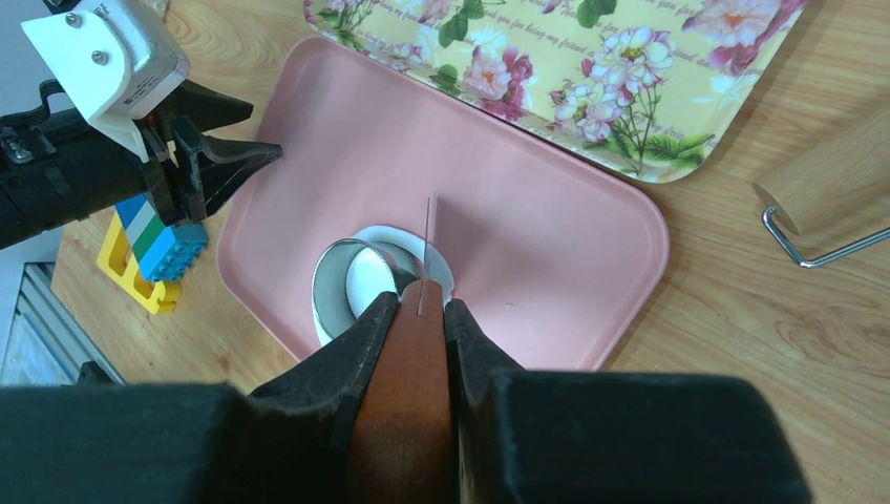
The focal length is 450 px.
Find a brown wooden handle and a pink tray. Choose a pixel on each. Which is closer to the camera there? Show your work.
Brown wooden handle: at (832, 179), depth ≈ 17.4 cm
Pink tray: at (548, 233), depth ≈ 25.7 cm
Depths: 17.4 < 25.7
Closer to the camera: brown wooden handle
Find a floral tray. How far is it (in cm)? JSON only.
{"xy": [622, 78], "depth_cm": 23.7}
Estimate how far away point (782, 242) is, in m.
0.194
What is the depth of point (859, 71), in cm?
19.2
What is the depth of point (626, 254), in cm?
23.7
